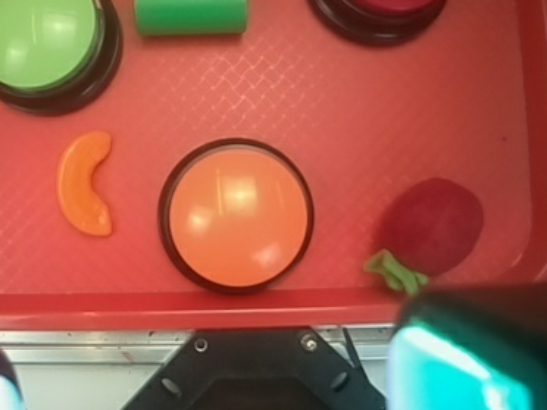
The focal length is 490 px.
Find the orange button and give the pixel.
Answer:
[237, 213]

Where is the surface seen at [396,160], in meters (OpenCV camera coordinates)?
(0.074, -0.027, 0.303)

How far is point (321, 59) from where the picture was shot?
29.9 cm

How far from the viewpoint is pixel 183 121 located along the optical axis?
0.284m

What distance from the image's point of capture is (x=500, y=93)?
1.032 ft

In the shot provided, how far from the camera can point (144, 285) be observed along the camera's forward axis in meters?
0.279

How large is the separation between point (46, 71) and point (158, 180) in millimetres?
86

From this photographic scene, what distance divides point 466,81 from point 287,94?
11.3 cm

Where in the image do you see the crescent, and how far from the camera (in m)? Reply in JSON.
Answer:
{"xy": [84, 182], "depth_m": 0.263}

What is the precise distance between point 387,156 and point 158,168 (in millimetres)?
138

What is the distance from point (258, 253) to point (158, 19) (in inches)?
5.62

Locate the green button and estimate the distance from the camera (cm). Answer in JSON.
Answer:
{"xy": [37, 31], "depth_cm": 24.0}

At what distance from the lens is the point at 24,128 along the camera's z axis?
27.0cm

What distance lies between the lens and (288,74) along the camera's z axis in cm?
29.5

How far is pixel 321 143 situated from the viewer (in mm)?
297

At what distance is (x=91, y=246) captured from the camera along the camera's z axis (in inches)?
10.80

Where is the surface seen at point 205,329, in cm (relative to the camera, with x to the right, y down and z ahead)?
(-3.8, 7.1, 27.5)
